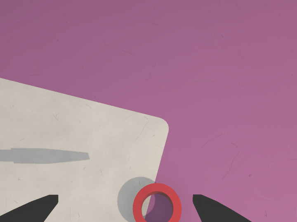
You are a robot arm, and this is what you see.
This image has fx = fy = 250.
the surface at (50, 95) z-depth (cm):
32.7
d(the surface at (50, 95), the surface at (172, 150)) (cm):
17.4
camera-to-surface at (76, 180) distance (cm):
27.6
